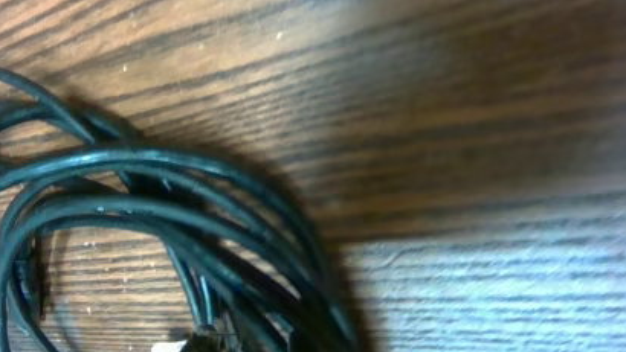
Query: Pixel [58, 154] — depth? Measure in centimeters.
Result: 12.0 cm
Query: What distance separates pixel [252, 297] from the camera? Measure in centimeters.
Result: 11.4 cm
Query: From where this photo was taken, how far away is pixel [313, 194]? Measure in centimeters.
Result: 11.2 cm
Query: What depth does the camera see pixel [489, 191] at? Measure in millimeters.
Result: 100 mm
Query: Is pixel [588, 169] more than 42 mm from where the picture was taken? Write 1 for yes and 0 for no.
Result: 1
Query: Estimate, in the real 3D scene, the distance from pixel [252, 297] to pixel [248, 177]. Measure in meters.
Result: 0.028 m
